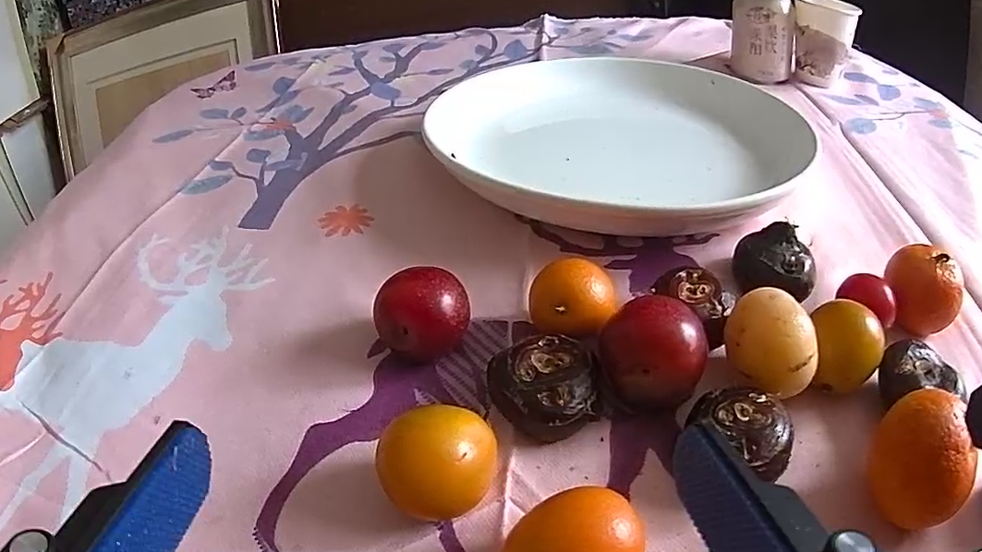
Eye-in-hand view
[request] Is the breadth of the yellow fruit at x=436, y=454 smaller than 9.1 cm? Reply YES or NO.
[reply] YES.
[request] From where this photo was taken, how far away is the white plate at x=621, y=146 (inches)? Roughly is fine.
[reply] 14 in.
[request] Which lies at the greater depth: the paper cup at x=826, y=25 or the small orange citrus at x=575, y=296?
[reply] The paper cup.
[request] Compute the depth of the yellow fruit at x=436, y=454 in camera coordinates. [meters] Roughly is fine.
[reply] 0.16 m.
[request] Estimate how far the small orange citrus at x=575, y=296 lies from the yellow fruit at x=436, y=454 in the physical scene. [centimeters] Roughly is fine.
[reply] 9 cm.
